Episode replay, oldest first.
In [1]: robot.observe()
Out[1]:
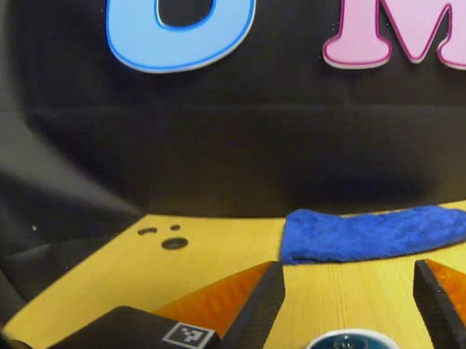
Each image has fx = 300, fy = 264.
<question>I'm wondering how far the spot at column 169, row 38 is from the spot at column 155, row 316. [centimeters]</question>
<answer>44.2 centimeters.</answer>
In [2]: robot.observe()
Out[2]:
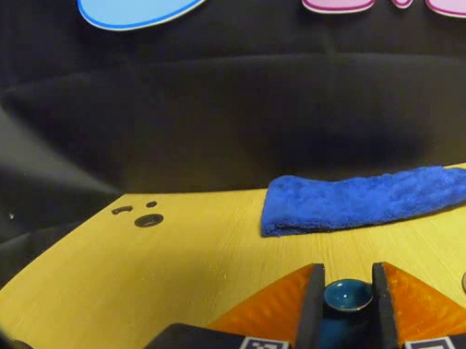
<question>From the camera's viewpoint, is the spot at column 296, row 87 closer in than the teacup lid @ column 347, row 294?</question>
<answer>No.</answer>
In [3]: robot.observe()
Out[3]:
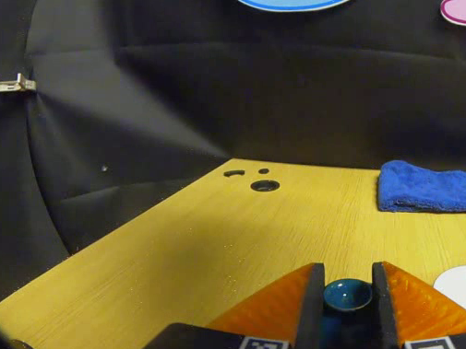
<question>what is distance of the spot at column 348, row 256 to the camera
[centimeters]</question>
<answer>30.9 centimeters.</answer>
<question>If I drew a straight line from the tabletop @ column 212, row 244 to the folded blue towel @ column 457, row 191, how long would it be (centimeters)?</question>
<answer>38.9 centimeters.</answer>
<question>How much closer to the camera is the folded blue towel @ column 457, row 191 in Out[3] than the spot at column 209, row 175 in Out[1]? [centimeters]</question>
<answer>19.7 centimeters.</answer>
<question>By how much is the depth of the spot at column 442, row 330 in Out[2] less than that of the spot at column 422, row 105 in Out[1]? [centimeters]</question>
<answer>32.6 centimeters.</answer>
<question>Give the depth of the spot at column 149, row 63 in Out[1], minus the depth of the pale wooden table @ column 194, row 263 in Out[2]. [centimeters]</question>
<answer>8.2 centimeters.</answer>
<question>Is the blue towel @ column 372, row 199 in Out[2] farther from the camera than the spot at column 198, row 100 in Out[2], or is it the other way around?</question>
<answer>The spot at column 198, row 100 in Out[2].</answer>
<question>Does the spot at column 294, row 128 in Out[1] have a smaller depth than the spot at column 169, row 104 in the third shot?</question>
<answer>Yes.</answer>
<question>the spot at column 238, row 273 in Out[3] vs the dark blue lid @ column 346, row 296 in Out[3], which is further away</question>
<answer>The spot at column 238, row 273 in Out[3].</answer>
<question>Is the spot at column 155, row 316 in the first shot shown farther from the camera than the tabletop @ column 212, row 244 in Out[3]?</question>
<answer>No.</answer>
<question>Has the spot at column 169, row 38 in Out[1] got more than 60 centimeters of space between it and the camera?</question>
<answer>No.</answer>
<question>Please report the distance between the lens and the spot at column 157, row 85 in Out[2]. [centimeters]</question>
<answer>44.9 centimeters.</answer>
